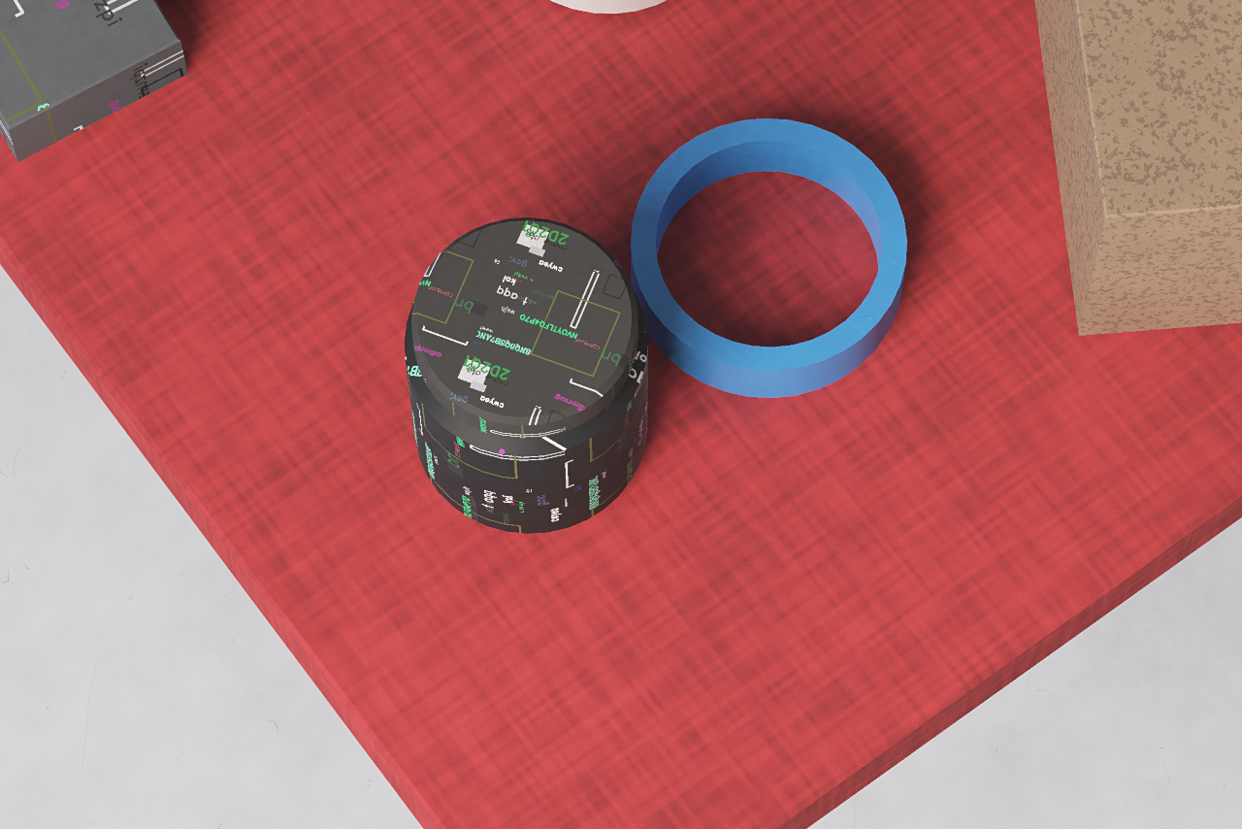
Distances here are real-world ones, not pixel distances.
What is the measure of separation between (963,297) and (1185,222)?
11.0cm

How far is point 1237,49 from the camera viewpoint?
4.889ft

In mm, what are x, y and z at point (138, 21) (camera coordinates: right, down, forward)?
(-165, -134, 1573)

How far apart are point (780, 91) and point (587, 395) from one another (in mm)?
192

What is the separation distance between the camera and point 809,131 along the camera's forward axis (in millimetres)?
1560

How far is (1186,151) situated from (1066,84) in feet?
0.24

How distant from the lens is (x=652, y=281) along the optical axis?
1.54m

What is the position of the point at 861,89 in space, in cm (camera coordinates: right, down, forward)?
(8.3, -11.2, 159.3)

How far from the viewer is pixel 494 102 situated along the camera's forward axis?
1.59 m

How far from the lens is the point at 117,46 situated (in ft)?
5.15

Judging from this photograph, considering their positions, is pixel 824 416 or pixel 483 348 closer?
pixel 483 348

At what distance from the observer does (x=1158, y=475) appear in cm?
153.8

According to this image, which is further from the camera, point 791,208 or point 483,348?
point 791,208

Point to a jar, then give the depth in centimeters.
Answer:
(528, 376), 144.9 centimeters

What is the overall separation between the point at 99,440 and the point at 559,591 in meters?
0.99

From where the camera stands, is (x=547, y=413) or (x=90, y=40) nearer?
(x=547, y=413)

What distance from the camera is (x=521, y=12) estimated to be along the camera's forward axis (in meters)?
1.60

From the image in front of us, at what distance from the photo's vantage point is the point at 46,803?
2.40m
